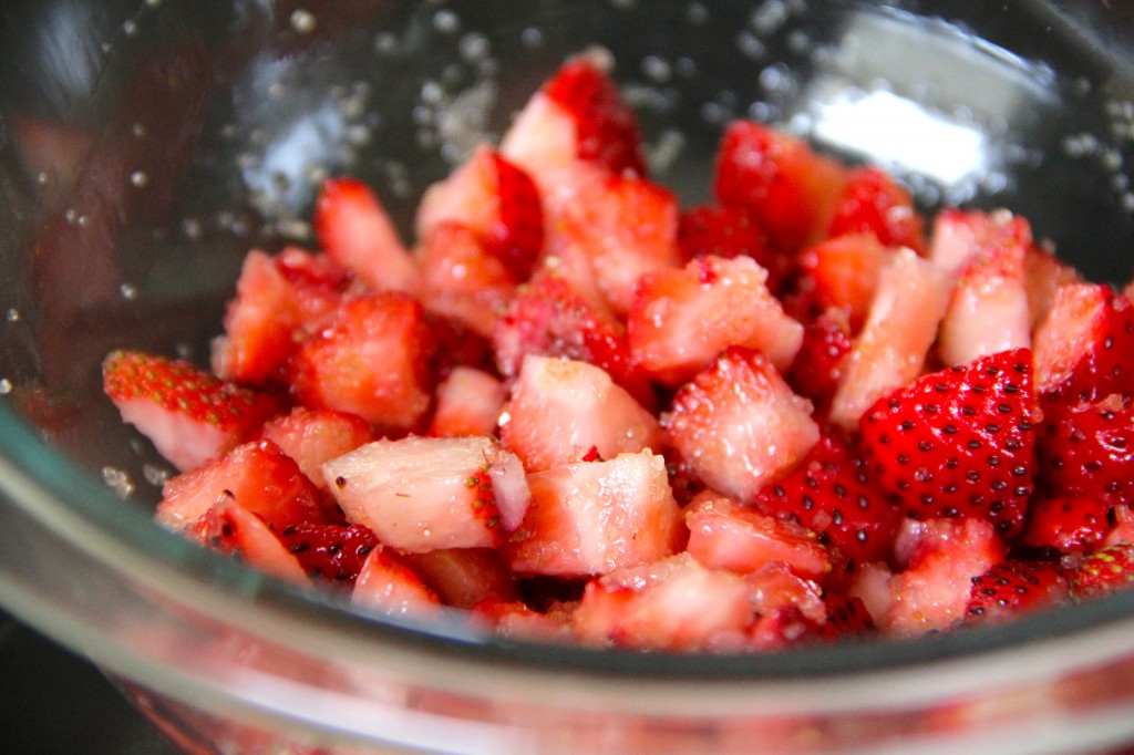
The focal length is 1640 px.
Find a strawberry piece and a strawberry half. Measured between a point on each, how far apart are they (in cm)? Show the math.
Strawberry piece: at (430, 490), depth ≈ 19.3 cm
Strawberry half: at (958, 442), depth ≈ 20.0 cm
Gap in the image plane ≈ 6.4 cm
Depth gap = 20.0 − 19.3 = 0.7 cm
Total distance = √(gap in the image plane² + depth gap²) = √(6.4² + 0.7²) = 6.4 cm
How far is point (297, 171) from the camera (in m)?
0.263
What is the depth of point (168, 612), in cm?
16.0
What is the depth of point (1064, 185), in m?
0.257
